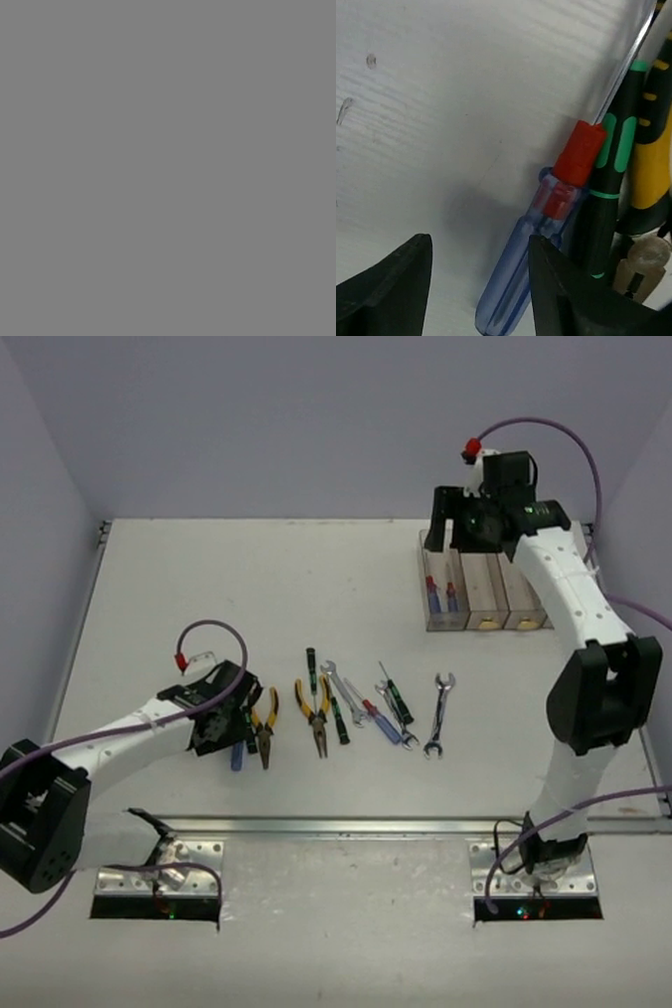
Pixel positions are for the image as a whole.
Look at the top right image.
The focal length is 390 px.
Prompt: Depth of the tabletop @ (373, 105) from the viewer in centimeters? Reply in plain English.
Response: About 15 centimeters.

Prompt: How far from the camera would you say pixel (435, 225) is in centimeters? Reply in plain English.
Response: Looks like 16 centimeters.

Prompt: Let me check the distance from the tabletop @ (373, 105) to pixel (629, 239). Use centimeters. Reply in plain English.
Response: About 12 centimeters.

